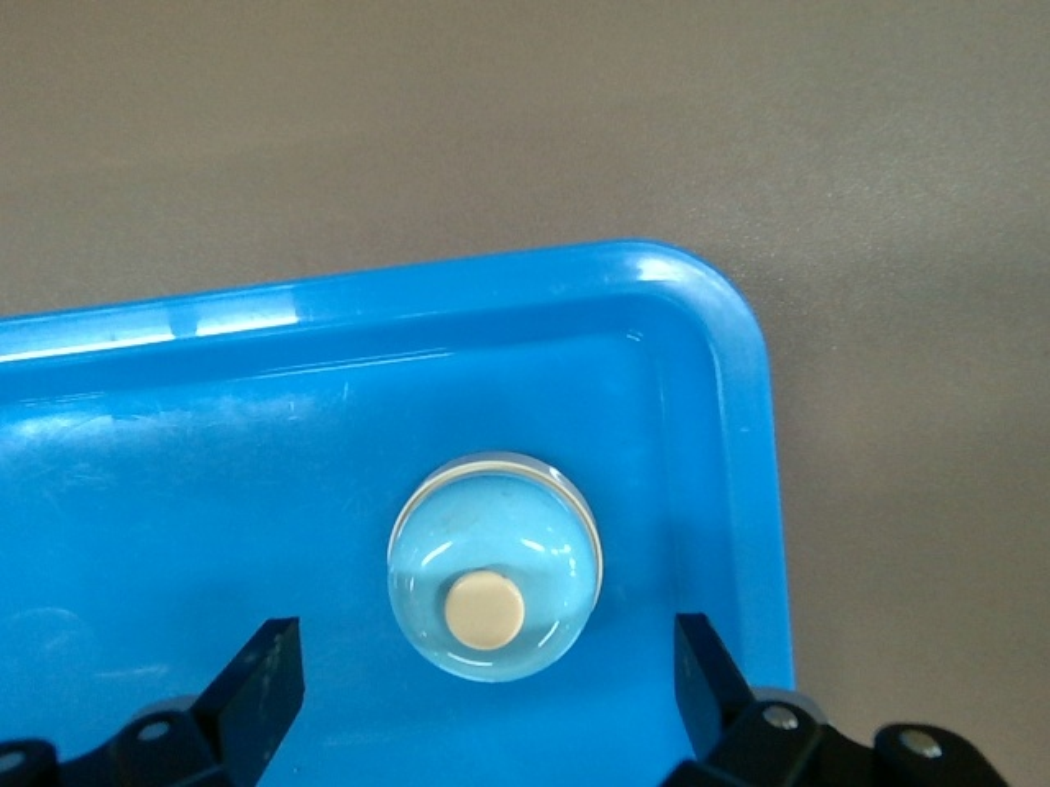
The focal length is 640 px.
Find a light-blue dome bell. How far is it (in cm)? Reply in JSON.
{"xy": [491, 558], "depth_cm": 16.2}
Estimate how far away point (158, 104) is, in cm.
19.3
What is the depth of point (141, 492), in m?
0.202
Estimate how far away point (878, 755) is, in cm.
9.7
